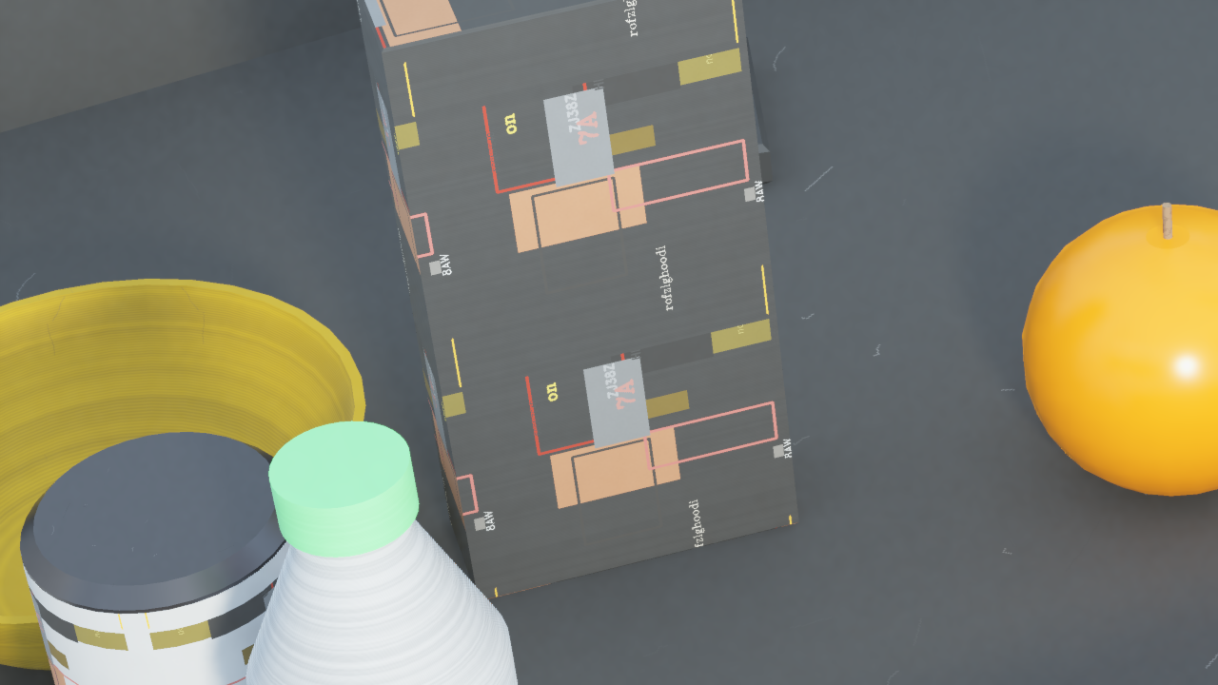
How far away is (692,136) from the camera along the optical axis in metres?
0.94

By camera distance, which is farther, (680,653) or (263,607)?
(680,653)

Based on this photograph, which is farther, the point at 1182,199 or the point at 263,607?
the point at 1182,199

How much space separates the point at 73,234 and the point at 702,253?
0.30 meters

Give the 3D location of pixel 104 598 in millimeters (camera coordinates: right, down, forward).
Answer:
(-115, 59, 835)

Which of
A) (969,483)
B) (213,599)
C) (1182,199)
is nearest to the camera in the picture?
(213,599)

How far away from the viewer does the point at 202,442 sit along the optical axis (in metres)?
0.88

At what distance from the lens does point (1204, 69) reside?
3.898 feet

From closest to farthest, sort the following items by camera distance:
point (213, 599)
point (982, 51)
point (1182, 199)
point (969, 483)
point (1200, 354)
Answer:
1. point (213, 599)
2. point (1200, 354)
3. point (969, 483)
4. point (1182, 199)
5. point (982, 51)

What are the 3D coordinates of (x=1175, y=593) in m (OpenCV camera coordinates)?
(0.151, 0.067, 0.977)

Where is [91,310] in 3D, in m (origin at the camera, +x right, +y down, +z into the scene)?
(-0.151, -0.009, 1.071)

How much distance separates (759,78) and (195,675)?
0.43m

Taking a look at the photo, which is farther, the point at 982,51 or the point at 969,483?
the point at 982,51

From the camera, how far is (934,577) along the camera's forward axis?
994 mm

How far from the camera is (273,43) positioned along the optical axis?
1.26 m

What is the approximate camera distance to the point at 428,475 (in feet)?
3.47

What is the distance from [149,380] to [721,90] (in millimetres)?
226

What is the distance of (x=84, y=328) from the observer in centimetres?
107.2

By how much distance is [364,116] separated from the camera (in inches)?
48.24

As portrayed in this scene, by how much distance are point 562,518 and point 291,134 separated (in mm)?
268

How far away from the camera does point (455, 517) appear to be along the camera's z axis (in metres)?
1.02

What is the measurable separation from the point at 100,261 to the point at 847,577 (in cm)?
30.0

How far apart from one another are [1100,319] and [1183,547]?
70 mm
